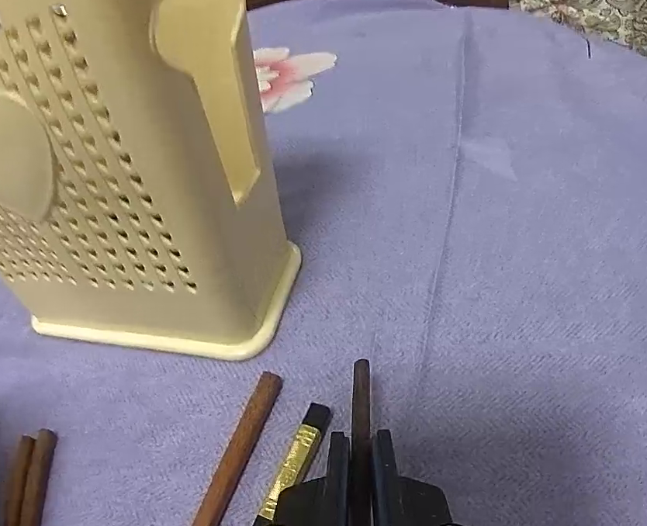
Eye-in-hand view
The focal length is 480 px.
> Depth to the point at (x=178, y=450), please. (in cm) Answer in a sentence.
In this image, the depth of the point at (x=178, y=450) is roughly 14.9 cm.
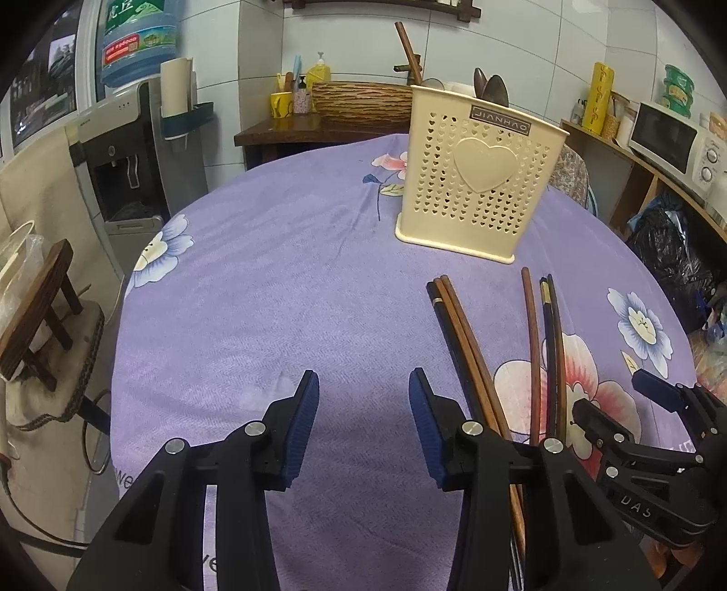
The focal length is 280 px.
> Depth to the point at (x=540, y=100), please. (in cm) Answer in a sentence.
In this image, the depth of the point at (x=540, y=100) is roughly 80.5 cm.
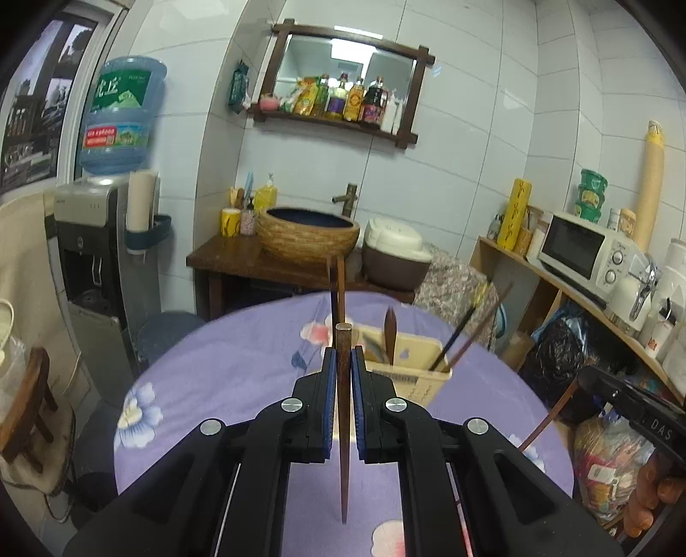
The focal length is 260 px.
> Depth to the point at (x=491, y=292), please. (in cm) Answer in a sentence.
In this image, the depth of the point at (x=491, y=292) is roughly 90.9 cm.
